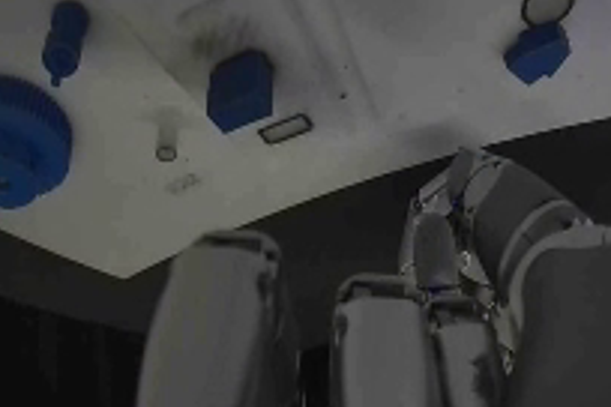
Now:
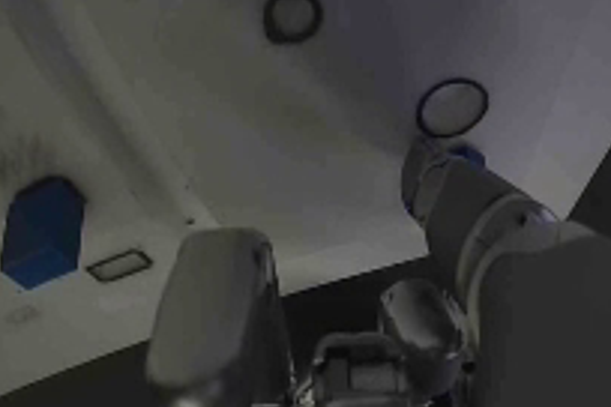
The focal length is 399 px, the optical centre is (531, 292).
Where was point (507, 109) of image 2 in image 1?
[589, 3]
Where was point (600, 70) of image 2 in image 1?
out of view
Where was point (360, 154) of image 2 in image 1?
[480, 39]
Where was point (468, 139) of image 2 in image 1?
[559, 25]
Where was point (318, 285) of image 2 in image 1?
[431, 161]
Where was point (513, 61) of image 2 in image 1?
out of view
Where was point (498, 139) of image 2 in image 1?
[582, 26]
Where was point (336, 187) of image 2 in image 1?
[459, 66]
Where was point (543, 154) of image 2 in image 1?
out of view
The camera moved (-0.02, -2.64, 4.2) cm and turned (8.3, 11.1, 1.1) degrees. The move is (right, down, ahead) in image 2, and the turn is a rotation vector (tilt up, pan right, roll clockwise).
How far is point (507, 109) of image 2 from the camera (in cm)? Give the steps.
Same point in image 1: (589, 3)
Lens distortion: too large to triangulate
Estimated depth ≈ 12.0 cm
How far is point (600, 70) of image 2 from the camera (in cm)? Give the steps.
Same point in image 1: out of view, so can't triangulate
Estimated depth ≈ 12.5 cm
